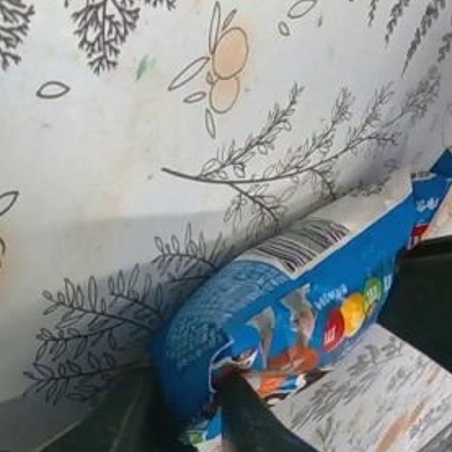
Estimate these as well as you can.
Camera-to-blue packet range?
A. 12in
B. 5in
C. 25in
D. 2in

B

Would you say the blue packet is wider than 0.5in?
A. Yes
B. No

A

